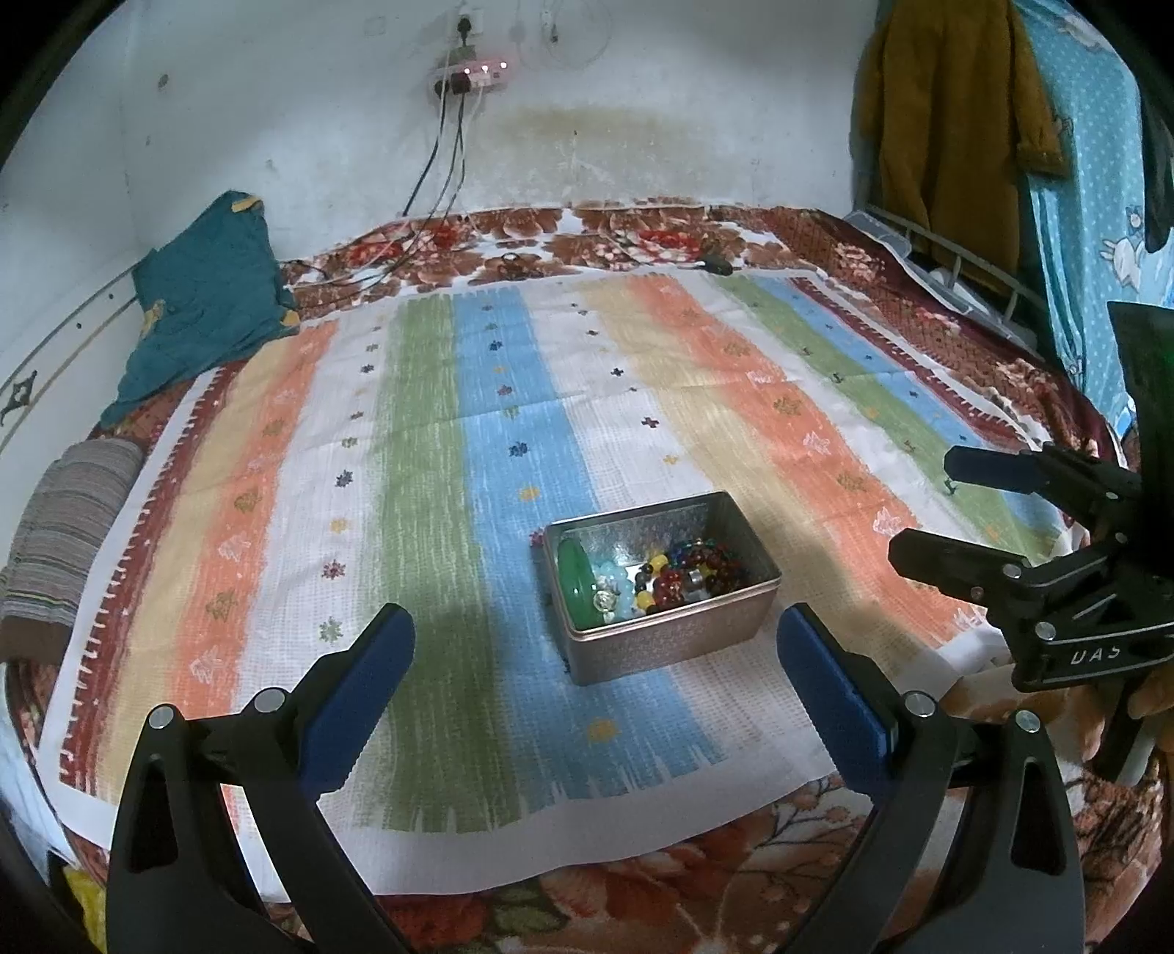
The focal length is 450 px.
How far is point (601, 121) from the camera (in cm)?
83.6
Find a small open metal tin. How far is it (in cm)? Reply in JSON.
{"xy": [665, 641], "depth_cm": 26.7}
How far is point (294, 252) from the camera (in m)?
0.835
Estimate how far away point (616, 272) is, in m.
0.827
